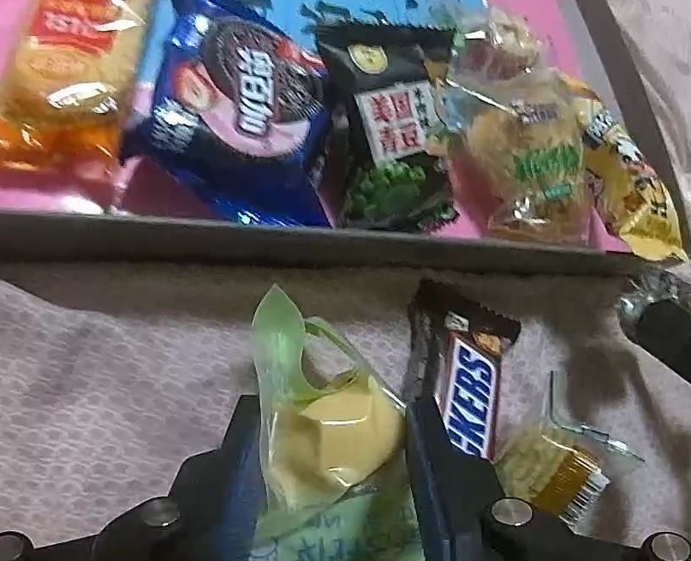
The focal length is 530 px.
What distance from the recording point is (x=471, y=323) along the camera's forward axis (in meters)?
0.17

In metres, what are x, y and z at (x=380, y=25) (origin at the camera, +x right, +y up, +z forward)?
(0.011, 0.077, 0.146)

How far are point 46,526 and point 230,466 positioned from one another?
0.212ft

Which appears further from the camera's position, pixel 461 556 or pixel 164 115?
pixel 164 115

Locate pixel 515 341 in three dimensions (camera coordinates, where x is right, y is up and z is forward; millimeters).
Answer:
(61, -22, 182)

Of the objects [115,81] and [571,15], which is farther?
[571,15]

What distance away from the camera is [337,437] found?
0.379 ft

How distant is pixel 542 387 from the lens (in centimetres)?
18.8

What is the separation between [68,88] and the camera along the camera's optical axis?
0.12 m

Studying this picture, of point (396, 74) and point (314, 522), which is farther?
point (396, 74)

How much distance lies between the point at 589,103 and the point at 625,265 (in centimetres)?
7.2

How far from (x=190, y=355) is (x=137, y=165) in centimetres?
5.7

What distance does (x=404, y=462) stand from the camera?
0.12m

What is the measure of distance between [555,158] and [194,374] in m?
0.14

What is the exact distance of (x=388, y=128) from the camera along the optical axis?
14.7cm

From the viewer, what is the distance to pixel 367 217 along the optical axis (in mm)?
158

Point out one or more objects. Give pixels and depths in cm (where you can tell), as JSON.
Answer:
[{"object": "black green-pea pack", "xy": [396, 125], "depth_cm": 14.8}, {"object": "blue Oreo pack", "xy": [234, 116], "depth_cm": 13.2}, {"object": "orange biscuit pack", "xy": [80, 48], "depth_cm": 12.1}, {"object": "pale green packet", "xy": [345, 555], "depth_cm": 11.2}, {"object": "small gold-wrapped sweet", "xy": [551, 465], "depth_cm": 14.6}, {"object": "clear-wrapped yellow pastry", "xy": [332, 439]}]

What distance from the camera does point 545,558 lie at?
66 millimetres
